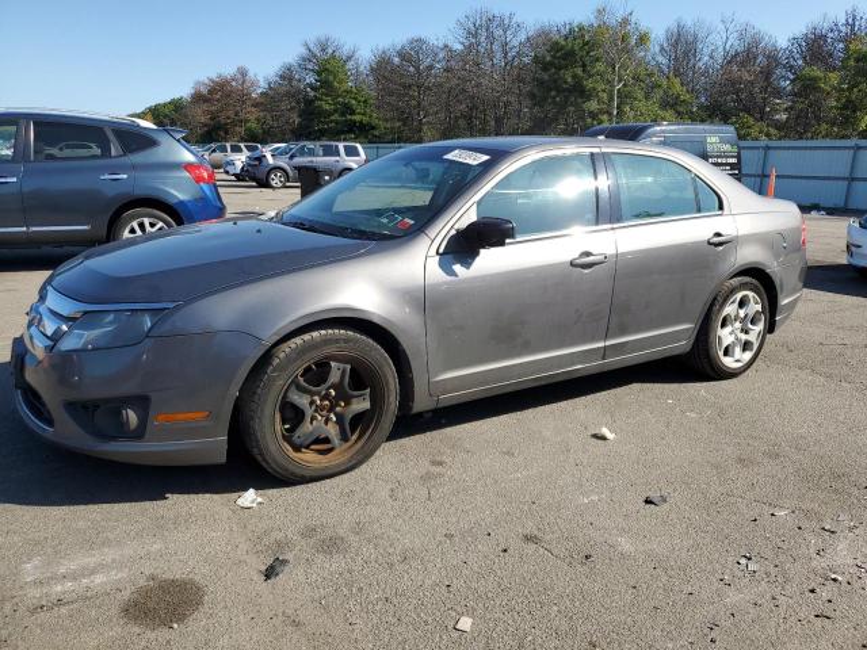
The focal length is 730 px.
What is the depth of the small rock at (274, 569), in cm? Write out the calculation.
Edge pixels: (264, 580), (286, 558)
Real size: about 12.2 cm
Size in pixels = sqrt((286 - 264)^2 + (580 - 558)^2) = 31 px
Depth = focal length * real size / size in pixels = 730 * 12.2 / 31 = 287.3 cm
